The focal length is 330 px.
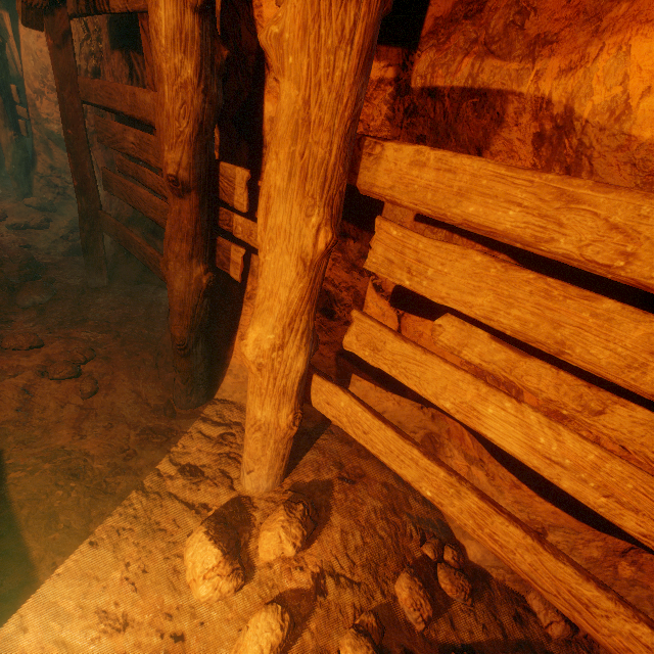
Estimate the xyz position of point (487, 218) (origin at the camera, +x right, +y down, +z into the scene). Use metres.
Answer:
(0.59, -0.40, 1.20)

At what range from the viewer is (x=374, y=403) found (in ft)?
8.70

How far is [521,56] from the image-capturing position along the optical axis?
4.32ft

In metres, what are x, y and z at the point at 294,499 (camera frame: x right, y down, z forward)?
(-0.22, 1.17, 2.21)

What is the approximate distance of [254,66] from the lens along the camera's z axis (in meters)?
2.11

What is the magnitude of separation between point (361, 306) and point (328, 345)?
480 millimetres

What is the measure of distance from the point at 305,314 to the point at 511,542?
1.42 m

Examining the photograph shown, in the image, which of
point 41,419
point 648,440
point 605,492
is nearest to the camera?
point 648,440

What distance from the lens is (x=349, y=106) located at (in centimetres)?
127

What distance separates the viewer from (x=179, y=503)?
91.1 inches

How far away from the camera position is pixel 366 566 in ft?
6.97

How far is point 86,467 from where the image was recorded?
231 cm

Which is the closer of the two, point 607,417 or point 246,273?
point 607,417

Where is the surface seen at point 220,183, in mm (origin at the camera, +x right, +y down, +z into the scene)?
(-719, -967, 2203)

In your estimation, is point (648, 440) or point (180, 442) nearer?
point (648, 440)

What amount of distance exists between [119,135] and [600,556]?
193 inches

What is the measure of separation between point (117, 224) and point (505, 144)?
3.89 metres

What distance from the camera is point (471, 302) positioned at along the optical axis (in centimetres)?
133

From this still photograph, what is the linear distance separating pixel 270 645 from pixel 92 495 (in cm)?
145

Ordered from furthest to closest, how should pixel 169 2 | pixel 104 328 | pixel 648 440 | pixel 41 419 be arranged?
pixel 104 328 > pixel 41 419 > pixel 169 2 > pixel 648 440

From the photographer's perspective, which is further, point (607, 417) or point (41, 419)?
point (41, 419)

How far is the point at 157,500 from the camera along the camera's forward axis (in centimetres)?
228

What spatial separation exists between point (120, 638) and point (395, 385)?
6.88ft
